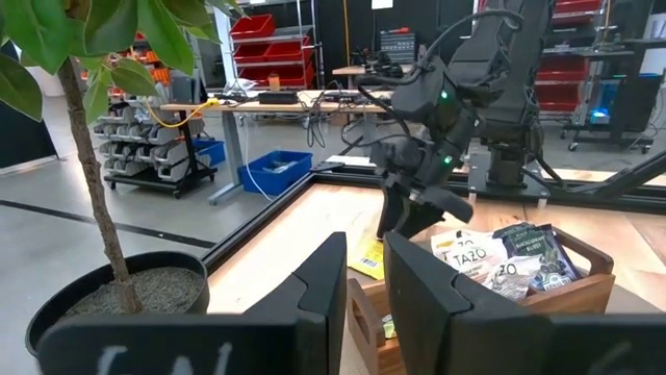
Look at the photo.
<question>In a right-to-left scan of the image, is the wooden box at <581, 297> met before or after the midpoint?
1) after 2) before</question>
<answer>2)</answer>
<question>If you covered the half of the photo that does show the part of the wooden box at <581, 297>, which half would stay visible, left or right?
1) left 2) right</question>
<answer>1)</answer>
